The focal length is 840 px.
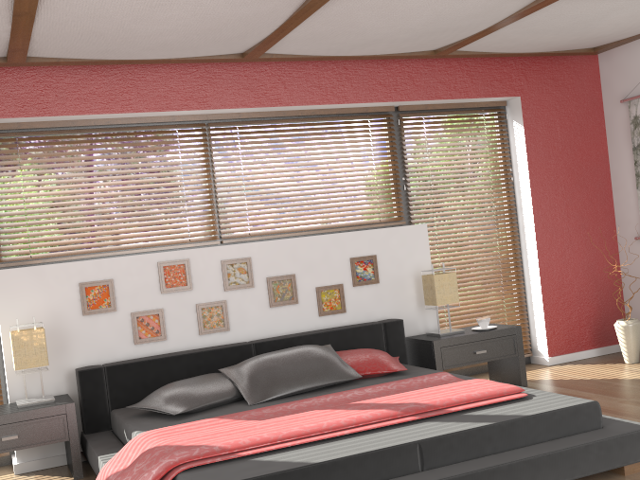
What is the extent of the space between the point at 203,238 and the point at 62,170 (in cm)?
100

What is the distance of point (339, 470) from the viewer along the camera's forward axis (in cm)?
321

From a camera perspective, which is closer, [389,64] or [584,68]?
[389,64]

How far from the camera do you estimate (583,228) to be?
6667 millimetres

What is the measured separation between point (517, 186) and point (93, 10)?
3.78 meters

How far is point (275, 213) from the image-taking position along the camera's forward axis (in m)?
5.95

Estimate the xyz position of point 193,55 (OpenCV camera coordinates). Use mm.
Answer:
(-768, -1122, 5152)

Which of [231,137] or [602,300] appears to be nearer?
[231,137]

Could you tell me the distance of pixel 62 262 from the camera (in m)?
5.37

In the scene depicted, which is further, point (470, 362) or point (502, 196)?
point (502, 196)

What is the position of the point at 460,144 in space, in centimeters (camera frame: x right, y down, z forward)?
(109, -74, 648)

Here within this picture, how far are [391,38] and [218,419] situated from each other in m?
2.48

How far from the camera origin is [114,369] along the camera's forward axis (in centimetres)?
498

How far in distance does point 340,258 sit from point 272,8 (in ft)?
6.47

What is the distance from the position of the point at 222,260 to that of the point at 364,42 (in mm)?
1640

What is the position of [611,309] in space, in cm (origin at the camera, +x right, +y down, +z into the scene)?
(236, 56, 673)

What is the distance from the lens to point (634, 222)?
6592 millimetres

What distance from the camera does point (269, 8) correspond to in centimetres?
433

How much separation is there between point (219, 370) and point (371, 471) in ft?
5.91

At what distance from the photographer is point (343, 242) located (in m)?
5.77

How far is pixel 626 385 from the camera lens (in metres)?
5.40

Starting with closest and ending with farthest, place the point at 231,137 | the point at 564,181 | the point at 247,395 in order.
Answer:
the point at 247,395 < the point at 231,137 < the point at 564,181

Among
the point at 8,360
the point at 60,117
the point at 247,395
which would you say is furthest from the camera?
the point at 60,117
